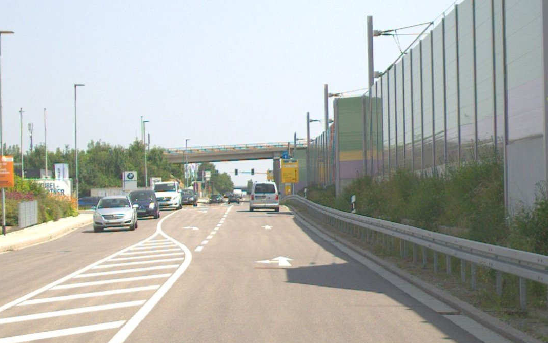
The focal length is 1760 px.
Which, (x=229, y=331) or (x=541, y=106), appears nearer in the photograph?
(x=229, y=331)

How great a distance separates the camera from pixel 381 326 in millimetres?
19545

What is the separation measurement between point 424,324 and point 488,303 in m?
3.36

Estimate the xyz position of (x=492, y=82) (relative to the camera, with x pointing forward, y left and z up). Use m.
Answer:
(47.93, -5.97, 2.42)

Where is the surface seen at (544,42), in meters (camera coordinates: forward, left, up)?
(30.93, -4.76, 2.26)

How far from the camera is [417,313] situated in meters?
21.6

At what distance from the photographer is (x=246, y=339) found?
17.8 m

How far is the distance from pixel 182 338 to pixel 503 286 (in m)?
9.34

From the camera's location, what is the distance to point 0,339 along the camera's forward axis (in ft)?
60.0

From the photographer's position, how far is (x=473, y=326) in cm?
1959

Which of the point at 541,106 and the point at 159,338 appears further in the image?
the point at 541,106

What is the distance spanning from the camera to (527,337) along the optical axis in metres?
17.9

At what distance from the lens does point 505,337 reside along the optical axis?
18.4m

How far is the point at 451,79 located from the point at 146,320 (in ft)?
132

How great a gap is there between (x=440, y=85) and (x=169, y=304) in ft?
134

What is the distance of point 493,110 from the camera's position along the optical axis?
4794 cm

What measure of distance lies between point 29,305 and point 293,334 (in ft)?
20.8

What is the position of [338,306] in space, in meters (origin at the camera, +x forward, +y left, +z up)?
(22.95, -0.84, -1.76)

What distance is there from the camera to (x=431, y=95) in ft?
219

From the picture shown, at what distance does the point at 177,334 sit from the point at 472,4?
1361 inches
